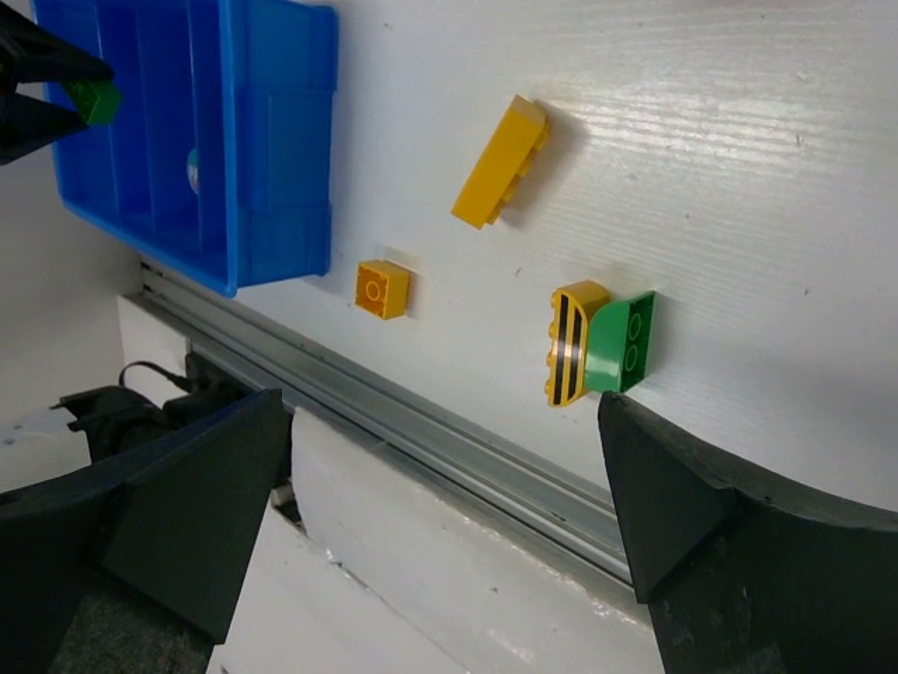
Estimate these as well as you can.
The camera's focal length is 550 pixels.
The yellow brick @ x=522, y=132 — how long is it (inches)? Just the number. 2.7
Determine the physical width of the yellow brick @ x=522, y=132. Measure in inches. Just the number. 0.9
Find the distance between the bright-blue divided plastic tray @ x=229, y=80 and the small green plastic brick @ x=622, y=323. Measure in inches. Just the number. 10.4
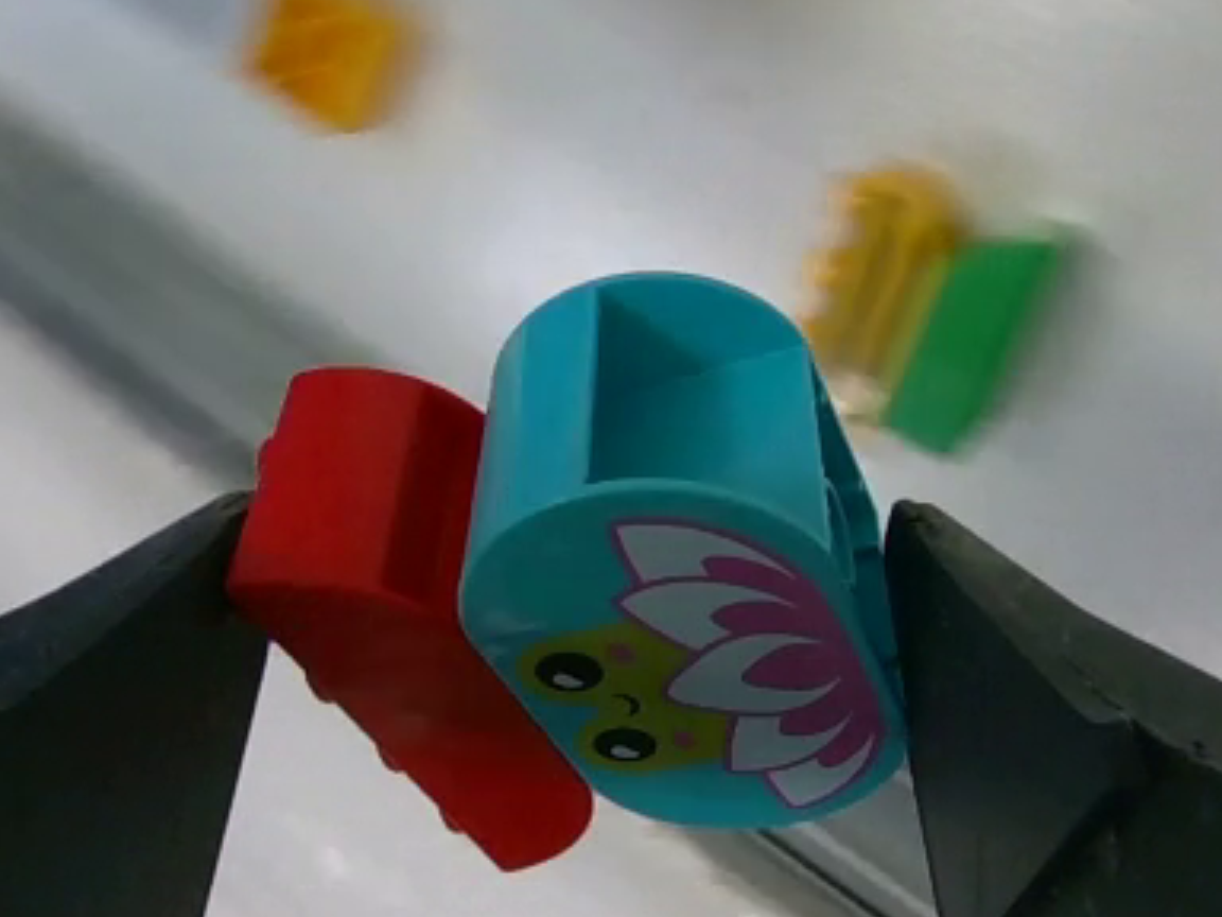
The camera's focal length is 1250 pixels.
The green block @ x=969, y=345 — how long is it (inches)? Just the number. 1.7
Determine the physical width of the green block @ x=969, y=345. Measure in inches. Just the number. 0.7
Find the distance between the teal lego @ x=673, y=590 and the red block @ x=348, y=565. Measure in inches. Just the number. 1.3
